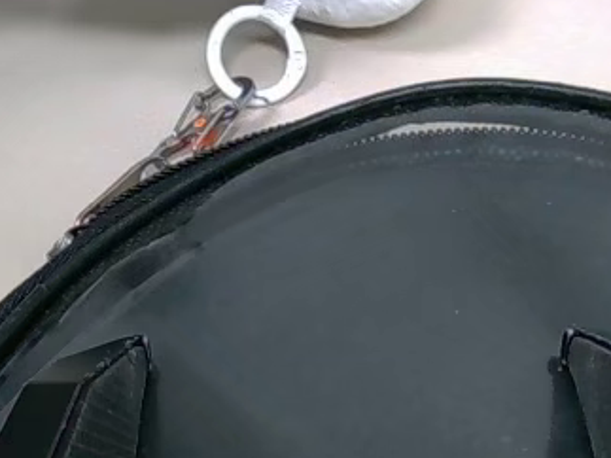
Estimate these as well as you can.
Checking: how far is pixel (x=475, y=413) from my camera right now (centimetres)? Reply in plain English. Pixel (x=475, y=413) has a depth from the camera of 10.0 centimetres.
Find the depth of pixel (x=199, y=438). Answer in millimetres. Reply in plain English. Pixel (x=199, y=438) appears at a camera distance of 97 millimetres.
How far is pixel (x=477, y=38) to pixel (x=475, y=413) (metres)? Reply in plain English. Between pixel (x=477, y=38) and pixel (x=475, y=413), the distance is 0.086 metres.
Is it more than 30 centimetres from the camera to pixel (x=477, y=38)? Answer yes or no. No.
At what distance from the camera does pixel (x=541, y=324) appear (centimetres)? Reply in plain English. The distance from the camera to pixel (x=541, y=324) is 10.8 centimetres.
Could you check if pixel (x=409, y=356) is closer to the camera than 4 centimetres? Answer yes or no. No.
